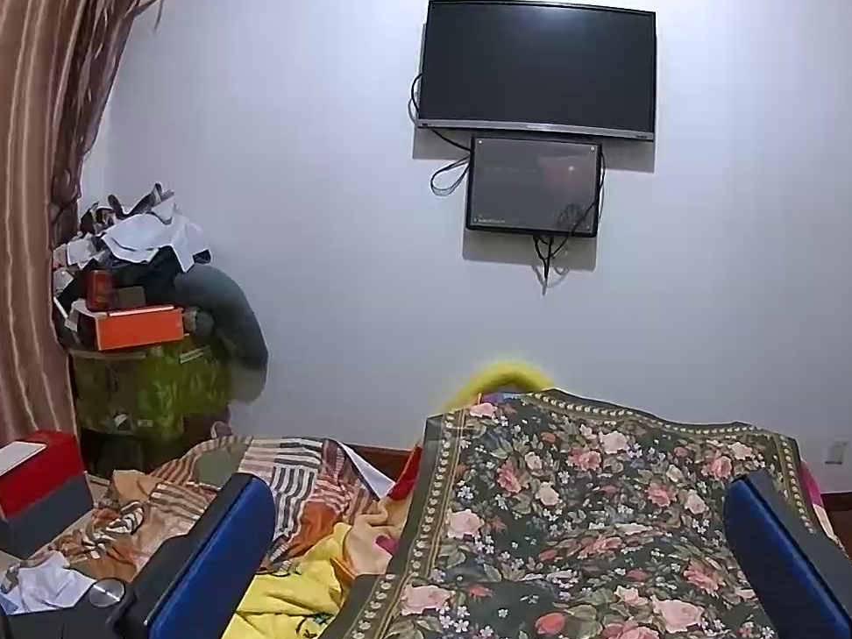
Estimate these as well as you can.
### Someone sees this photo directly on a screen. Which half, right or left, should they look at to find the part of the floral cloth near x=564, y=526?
right

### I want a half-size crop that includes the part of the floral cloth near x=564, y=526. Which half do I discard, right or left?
left

